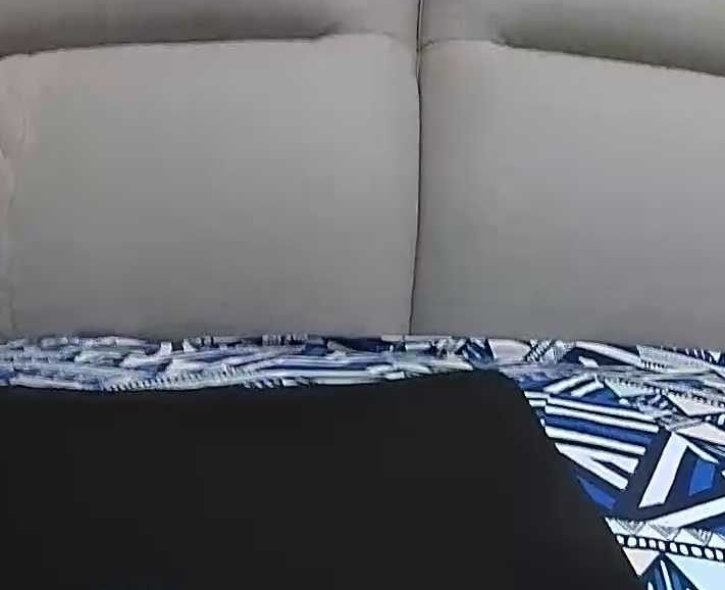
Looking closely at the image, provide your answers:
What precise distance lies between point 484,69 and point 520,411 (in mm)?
384

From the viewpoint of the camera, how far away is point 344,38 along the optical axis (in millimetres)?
578

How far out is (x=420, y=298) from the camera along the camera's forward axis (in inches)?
21.41

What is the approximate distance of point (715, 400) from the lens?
0.346m

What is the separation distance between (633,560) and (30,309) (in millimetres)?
451

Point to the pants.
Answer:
(215, 502)

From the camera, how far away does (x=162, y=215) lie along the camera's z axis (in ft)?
1.697

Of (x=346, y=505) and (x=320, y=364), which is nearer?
(x=346, y=505)

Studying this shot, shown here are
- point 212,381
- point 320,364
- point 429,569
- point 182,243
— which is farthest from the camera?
point 182,243

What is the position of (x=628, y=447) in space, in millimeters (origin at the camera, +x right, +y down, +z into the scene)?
(102, 56, 274)

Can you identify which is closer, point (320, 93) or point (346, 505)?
point (346, 505)

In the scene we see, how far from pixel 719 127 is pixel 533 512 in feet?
1.489

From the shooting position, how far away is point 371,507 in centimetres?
20.3

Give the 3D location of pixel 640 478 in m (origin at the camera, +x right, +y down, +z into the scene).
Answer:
(0.097, 0.061, 0.246)

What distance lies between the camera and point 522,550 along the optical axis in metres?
0.184

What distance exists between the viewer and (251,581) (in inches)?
6.81

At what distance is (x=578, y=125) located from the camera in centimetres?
54.5

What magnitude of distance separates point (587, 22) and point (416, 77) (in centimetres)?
14.7
